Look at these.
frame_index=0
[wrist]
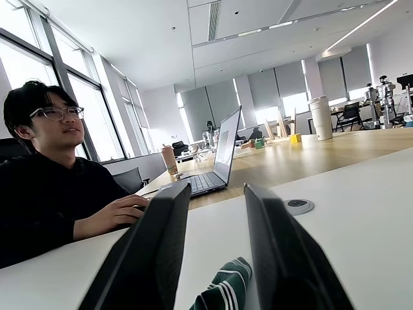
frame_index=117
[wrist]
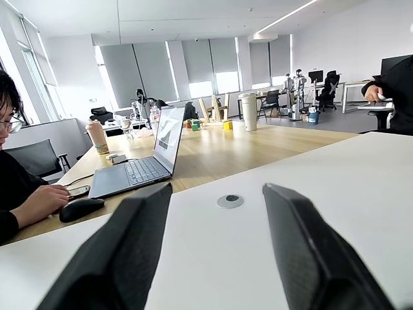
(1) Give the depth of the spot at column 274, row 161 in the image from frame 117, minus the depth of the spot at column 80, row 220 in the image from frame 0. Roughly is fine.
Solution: 0.12 meters
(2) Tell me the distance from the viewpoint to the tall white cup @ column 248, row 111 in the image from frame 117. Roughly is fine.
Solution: around 1.09 meters
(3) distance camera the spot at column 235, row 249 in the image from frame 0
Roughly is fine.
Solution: around 0.23 meters
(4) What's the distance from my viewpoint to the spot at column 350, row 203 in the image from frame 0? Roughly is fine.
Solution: around 0.26 meters
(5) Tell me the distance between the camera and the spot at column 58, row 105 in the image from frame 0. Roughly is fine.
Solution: around 0.63 meters
